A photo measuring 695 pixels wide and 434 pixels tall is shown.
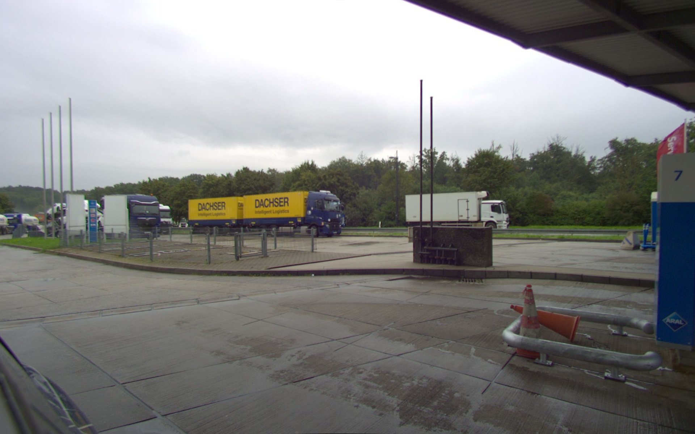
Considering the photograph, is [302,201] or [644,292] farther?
[302,201]

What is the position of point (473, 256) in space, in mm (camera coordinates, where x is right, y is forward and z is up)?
(3539, 9738, -1080)

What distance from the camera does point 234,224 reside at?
1438 inches

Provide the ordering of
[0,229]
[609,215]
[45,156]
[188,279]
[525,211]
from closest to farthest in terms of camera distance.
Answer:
[188,279], [45,156], [609,215], [525,211], [0,229]

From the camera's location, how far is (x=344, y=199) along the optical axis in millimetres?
53122

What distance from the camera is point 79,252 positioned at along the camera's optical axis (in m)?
16.4

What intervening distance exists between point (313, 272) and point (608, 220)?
39.8 m

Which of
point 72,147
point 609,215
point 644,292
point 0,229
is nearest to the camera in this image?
point 644,292

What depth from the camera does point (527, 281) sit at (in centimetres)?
829

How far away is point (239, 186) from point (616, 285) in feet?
189

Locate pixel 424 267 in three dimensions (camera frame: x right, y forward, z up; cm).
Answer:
(223, 978, -136)

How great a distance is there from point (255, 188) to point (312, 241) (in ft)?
152

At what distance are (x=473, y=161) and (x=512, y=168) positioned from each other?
4723mm

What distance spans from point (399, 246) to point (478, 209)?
1859 cm

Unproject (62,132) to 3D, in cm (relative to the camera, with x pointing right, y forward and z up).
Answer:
(-2077, 2680, 604)

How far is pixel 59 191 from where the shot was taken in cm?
2669

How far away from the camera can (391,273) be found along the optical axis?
9.51 metres

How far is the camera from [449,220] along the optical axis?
36.7m

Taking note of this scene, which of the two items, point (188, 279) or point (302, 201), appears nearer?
point (188, 279)

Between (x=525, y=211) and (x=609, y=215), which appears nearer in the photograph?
(x=609, y=215)

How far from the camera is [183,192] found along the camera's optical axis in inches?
2665

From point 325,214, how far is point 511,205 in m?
22.3

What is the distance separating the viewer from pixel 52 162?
93.1 feet
